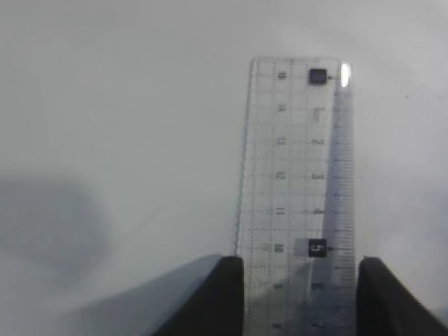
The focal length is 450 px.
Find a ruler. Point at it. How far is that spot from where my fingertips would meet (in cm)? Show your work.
Where the fingertips would meet: at (300, 291), depth ≈ 12.0 cm
Ruler: at (296, 219), depth ≈ 12.8 cm
Forward = object depth - fingertip depth = 12.8 - 12.0 = 0.8 cm
Right of the fingertips ≈ -0.1 cm
Down from the fingertips ≈ -1.9 cm
Total distance = √(forward² + right² + down²) = √(0.8² + (-0.1)² + (-1.9)²) = 2.1 cm
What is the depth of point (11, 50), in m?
0.127
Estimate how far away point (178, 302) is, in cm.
12.4
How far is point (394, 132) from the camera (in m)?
0.137
